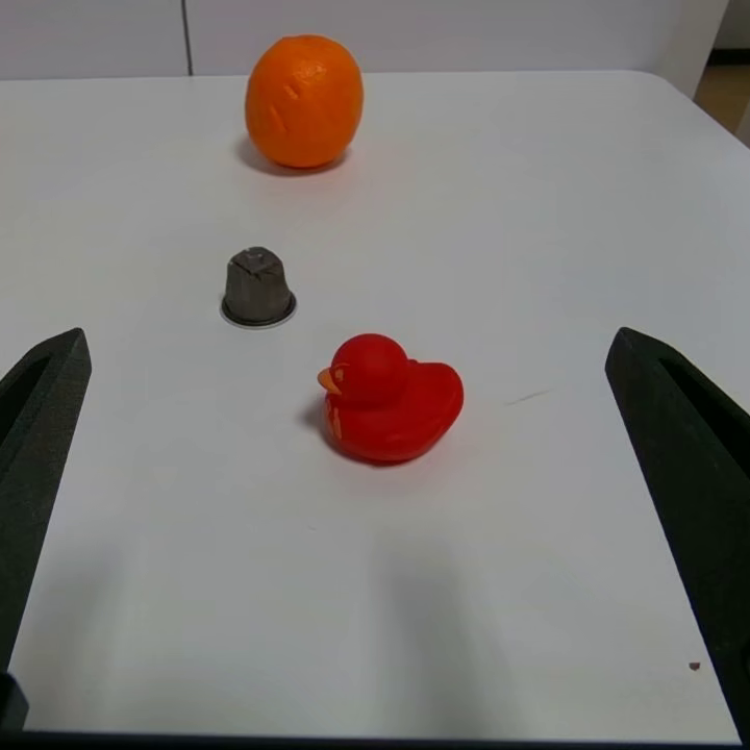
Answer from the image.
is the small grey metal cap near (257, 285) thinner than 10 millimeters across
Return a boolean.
false
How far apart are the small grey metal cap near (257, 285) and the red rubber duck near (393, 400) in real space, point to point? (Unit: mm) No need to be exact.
93 millimeters
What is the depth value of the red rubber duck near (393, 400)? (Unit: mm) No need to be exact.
245 millimeters
